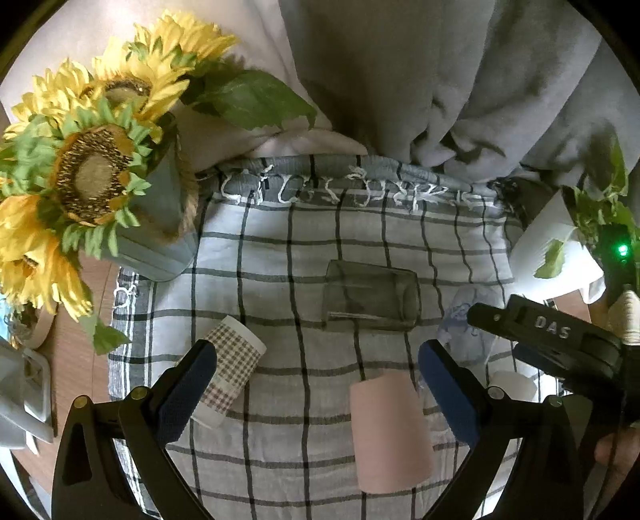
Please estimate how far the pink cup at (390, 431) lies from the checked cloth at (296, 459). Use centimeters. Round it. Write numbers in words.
Eleven centimetres.
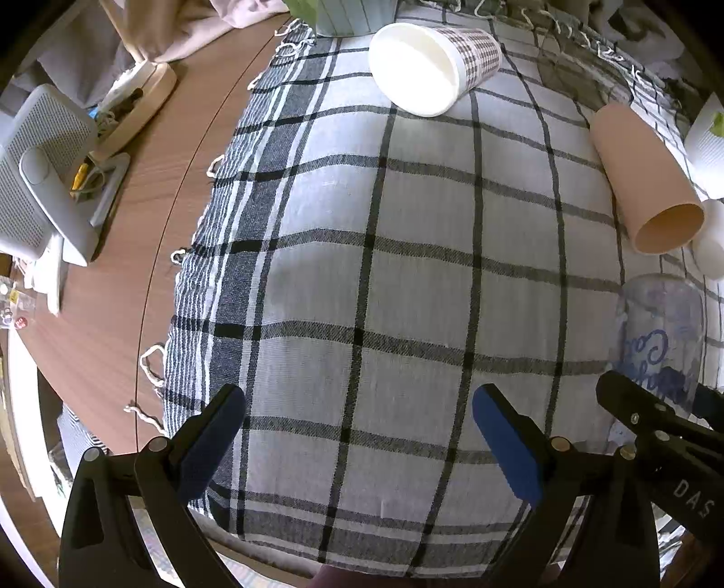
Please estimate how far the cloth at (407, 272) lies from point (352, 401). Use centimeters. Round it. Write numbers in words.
Eight centimetres.
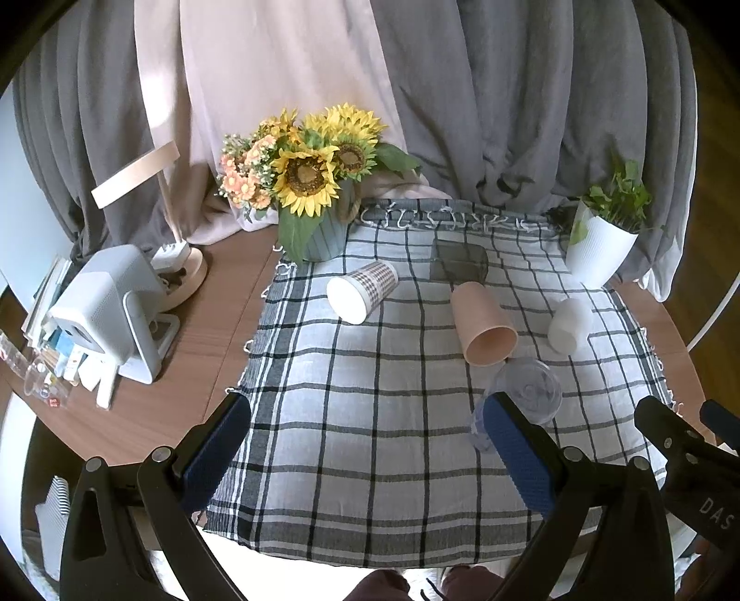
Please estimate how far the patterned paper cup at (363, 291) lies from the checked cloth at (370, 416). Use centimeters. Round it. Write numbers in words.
Sixteen centimetres.
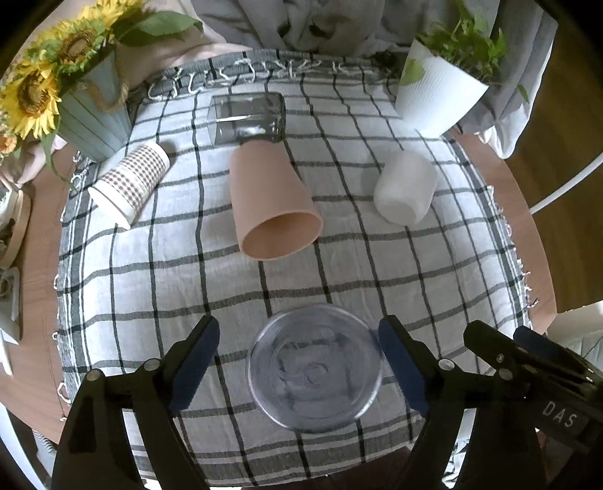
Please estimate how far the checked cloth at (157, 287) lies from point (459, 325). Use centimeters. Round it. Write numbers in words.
Thirty-five centimetres.
